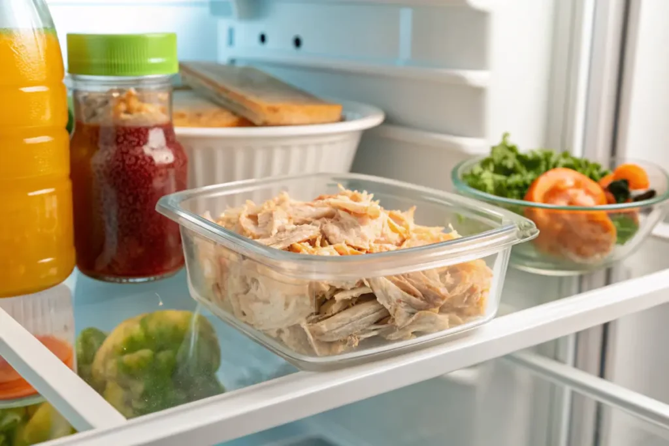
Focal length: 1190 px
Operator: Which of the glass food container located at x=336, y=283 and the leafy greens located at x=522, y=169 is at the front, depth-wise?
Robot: the glass food container
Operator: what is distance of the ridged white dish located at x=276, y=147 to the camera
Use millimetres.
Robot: around 808 millimetres
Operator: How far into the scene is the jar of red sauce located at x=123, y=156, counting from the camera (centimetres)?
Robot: around 73.3 centimetres
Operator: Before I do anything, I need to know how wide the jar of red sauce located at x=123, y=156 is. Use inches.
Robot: around 2.8 inches
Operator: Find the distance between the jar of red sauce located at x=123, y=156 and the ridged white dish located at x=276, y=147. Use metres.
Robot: around 0.118 metres
